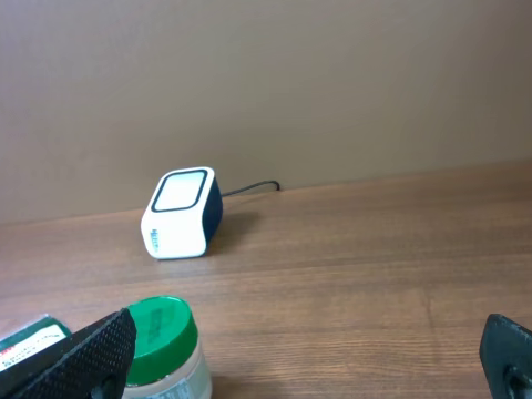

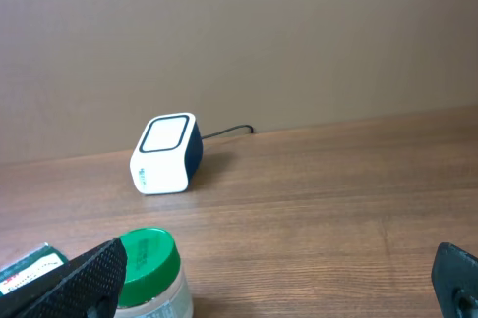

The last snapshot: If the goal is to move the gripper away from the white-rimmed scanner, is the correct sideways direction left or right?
Right.
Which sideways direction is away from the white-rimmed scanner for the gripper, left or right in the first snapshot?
Right.
